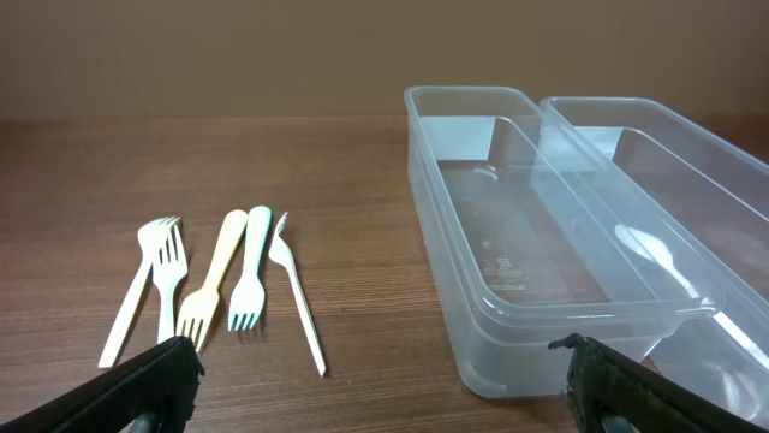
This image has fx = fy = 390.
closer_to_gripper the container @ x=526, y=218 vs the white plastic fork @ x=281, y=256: The white plastic fork
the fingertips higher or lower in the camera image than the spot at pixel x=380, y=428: Higher
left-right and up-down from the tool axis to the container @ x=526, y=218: 14.7 cm to the right, then 10.7 cm down
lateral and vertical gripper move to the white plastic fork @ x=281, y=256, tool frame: 9.0 cm to the left, then 10.9 cm down
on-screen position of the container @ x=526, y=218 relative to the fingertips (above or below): Above
